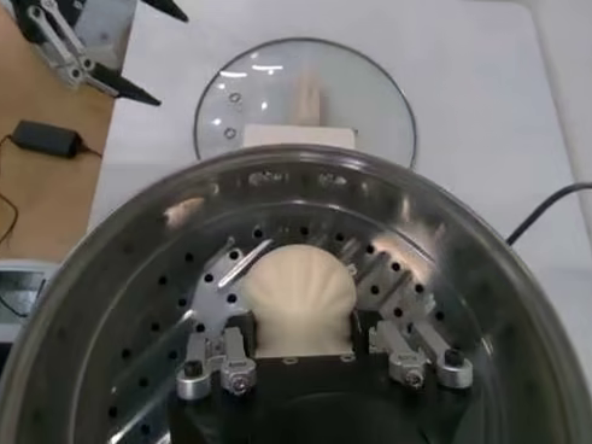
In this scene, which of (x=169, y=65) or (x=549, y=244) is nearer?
(x=549, y=244)

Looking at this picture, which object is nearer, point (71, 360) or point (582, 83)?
point (71, 360)

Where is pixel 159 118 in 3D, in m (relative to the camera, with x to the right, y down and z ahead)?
(-0.179, -0.135, 0.516)

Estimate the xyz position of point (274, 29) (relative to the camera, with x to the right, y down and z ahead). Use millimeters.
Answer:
(-31, -269, 559)

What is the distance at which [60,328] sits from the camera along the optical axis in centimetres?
21.7

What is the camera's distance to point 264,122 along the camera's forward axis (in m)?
0.50

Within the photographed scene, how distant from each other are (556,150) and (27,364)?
0.58 m

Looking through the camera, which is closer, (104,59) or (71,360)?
(71,360)

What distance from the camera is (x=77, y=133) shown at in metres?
1.40

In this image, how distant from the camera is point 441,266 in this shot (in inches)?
10.18

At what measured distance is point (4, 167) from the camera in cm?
132.7

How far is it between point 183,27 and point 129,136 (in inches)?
7.40

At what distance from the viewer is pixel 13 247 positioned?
121.2 centimetres

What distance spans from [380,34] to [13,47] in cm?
163.2

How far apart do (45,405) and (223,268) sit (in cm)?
13.2

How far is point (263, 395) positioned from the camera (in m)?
0.14

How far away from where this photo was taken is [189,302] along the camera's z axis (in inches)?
10.87

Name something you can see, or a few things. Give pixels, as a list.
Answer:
- bun (299, 298)
